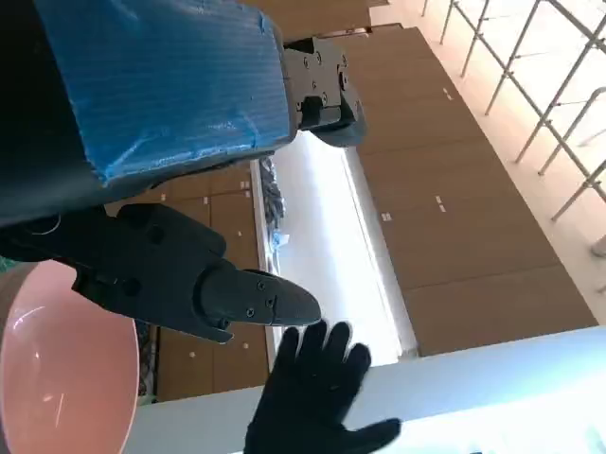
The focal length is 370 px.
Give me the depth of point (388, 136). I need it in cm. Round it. Around 252cm.
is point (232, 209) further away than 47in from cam Yep
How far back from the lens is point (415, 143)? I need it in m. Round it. Close to 2.47m.
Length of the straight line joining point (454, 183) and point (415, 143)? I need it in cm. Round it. approx 40cm
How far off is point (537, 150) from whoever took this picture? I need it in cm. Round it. Somewhere near 284cm.
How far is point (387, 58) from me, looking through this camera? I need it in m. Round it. The camera is 2.99m from point (387, 58).
